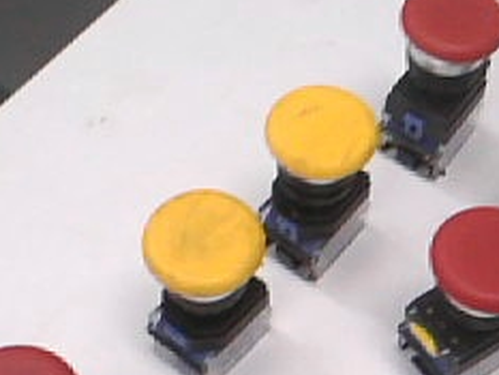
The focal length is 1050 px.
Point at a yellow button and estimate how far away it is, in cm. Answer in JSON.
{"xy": [204, 238], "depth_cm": 32.5}
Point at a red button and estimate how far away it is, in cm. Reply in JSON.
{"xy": [489, 256], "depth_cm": 32.7}
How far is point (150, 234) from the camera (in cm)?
32.6
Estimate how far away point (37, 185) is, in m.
0.419
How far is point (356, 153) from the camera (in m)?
0.346
